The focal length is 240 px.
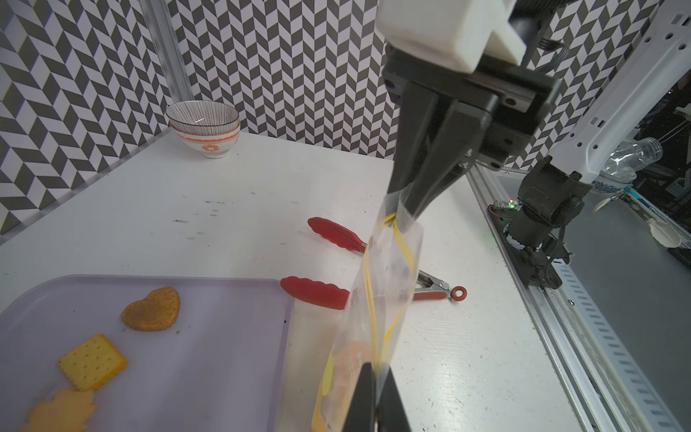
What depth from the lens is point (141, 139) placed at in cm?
49.5

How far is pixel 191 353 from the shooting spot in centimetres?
24.5

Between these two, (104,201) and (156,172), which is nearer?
(104,201)

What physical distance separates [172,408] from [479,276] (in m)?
0.404

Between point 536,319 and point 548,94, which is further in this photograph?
point 536,319

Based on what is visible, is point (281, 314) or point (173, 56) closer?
point (281, 314)

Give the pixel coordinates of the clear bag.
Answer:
[385,298]

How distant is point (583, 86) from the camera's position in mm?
560

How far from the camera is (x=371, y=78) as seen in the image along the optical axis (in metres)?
0.570

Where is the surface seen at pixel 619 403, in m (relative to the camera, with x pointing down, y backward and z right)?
(0.200, -0.289, 0.314)

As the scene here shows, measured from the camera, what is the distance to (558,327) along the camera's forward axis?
1.134ft

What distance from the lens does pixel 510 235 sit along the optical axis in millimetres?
437

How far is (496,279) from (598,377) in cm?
15.5

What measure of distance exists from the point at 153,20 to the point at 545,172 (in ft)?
2.572

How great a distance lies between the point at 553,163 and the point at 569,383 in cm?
27.4

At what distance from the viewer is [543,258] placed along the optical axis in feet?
1.328

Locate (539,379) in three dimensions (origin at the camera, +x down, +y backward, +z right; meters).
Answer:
(0.173, -0.291, 0.217)

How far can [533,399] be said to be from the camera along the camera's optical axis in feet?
0.901
